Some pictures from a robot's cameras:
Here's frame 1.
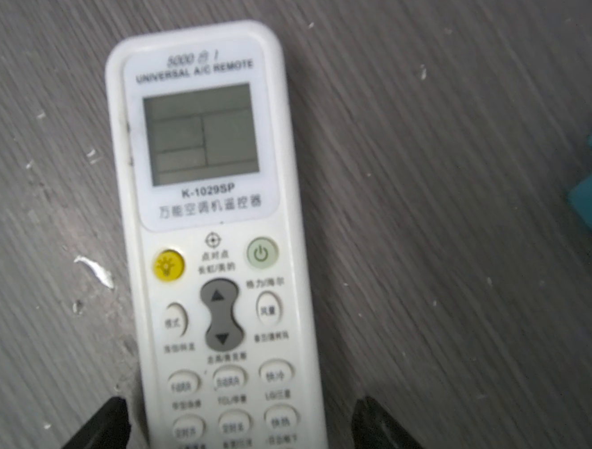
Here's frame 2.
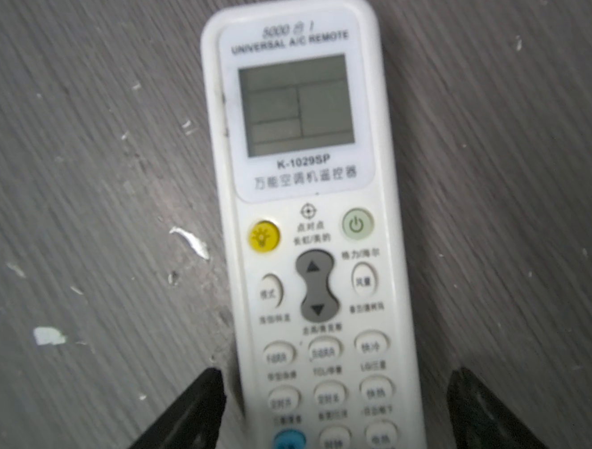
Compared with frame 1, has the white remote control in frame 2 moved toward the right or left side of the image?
Right
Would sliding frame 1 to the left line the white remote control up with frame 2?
No
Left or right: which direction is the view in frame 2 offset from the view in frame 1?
Left
